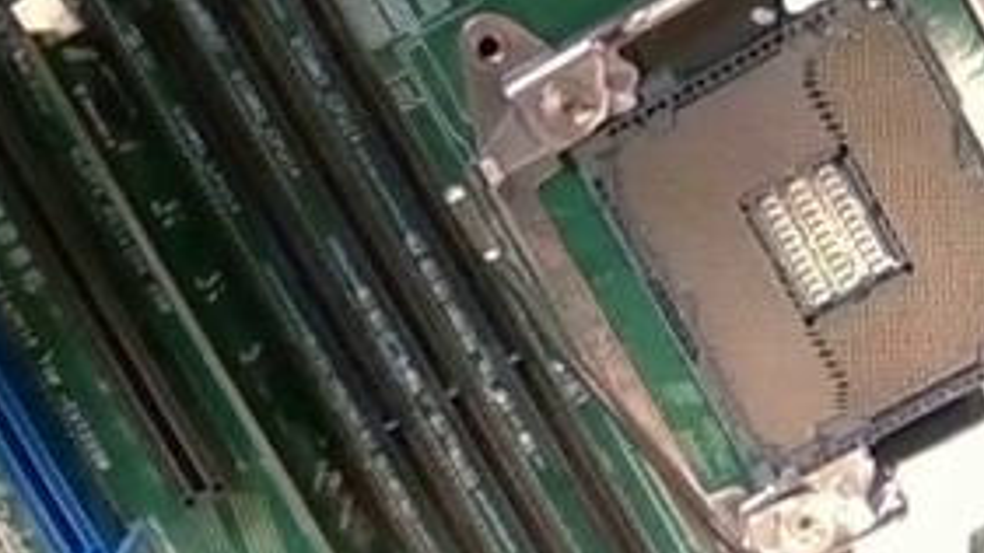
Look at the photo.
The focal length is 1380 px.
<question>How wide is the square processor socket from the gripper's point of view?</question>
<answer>5.0 centimetres</answer>
